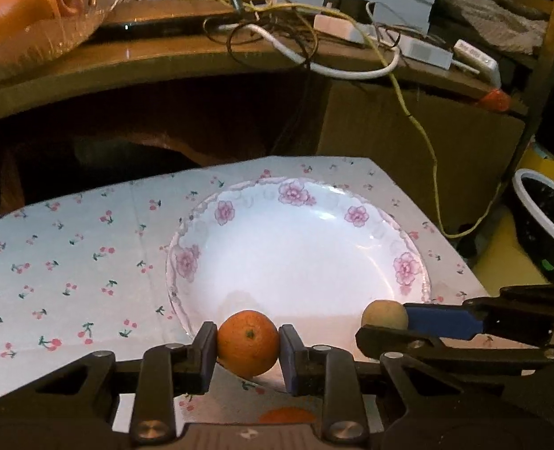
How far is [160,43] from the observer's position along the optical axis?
0.275m

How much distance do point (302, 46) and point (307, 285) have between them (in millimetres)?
228

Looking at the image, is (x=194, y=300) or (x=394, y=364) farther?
(x=194, y=300)

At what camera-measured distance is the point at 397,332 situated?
0.145m

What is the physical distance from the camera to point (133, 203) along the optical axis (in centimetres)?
28.4

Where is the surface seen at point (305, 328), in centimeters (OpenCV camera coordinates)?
(1.9, 6.8, 21.0)

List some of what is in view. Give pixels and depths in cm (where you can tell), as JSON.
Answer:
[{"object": "white floral plate", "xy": [361, 217], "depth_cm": 27.0}, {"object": "glass dish", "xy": [37, 46]}, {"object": "cherry-print cloth", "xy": [37, 283], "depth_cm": 20.7}, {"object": "tan fruit", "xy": [385, 312], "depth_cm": 17.0}, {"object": "small orange tangerine", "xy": [248, 343], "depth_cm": 12.9}]

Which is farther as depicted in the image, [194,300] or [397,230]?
[397,230]

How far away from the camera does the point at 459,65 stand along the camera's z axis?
1.612ft

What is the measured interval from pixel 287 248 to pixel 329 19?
0.432m

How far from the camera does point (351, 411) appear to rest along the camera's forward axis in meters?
0.065

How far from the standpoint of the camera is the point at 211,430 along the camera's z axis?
0.056 metres

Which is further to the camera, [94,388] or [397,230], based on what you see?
[397,230]

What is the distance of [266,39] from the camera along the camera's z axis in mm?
282

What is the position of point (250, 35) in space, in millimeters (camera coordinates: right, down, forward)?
(-25, -208, 319)

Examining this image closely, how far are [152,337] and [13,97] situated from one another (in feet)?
0.715

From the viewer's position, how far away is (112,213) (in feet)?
0.893

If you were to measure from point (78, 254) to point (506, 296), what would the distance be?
0.307 metres
